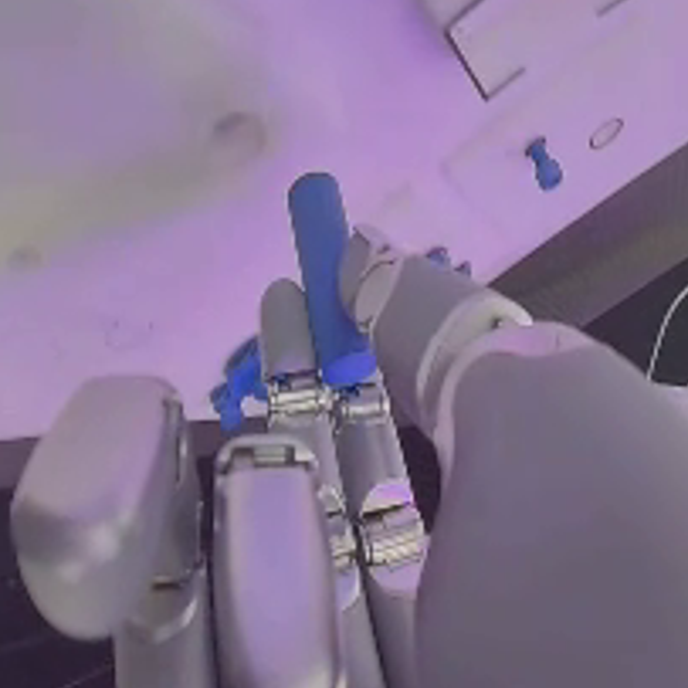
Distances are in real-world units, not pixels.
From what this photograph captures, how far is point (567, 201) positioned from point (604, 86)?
0.10 meters

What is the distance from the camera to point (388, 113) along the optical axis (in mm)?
175

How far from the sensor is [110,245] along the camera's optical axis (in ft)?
0.56

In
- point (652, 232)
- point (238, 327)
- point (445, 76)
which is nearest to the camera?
point (445, 76)

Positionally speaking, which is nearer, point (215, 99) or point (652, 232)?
point (215, 99)

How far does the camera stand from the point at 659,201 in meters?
0.36

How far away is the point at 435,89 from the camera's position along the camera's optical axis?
0.560ft

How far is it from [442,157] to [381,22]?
76mm

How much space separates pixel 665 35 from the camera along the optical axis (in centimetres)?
17.1

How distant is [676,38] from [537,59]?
108 millimetres

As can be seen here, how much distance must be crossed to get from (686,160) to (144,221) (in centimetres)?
38.8

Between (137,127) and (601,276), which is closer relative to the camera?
(137,127)

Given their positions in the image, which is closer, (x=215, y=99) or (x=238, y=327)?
(x=215, y=99)

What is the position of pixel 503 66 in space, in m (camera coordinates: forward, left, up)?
(0.143, -0.050, 0.079)

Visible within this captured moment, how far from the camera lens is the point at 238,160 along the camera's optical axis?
16.7 cm

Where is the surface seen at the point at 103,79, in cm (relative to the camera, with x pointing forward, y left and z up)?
(11.9, 7.1, 6.1)

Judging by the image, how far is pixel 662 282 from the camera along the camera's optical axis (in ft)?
2.07

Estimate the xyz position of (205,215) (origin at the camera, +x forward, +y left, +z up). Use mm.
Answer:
(182, 56, 41)

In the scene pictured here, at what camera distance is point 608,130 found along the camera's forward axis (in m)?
0.23

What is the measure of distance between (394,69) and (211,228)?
0.09m

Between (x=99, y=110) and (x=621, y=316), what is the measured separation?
0.77 metres

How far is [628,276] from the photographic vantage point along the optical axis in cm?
54.5

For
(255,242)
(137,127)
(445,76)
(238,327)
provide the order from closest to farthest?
(137,127) → (445,76) → (255,242) → (238,327)
